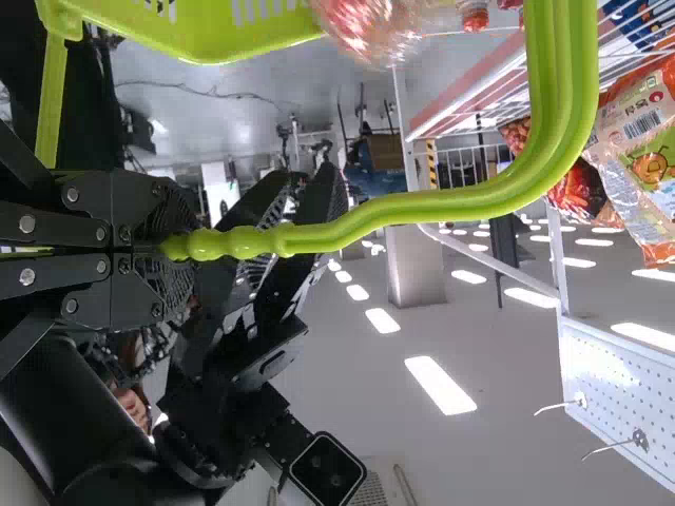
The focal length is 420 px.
### Please give distance of point x=129, y=307 from point x=184, y=394. [cm]
12.0 centimetres

### Range to point x=129, y=307 (cm)?
15.5 centimetres

### How far is point x=184, y=394 from me, looking through this camera (cm)?
25.2 centimetres

